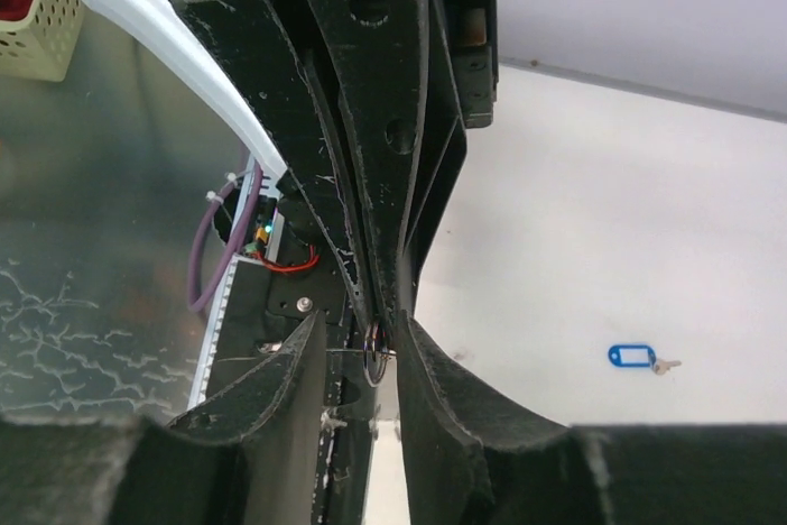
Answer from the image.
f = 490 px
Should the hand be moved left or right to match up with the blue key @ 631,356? Right.
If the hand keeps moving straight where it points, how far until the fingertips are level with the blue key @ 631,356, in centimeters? ~15.2 centimeters.
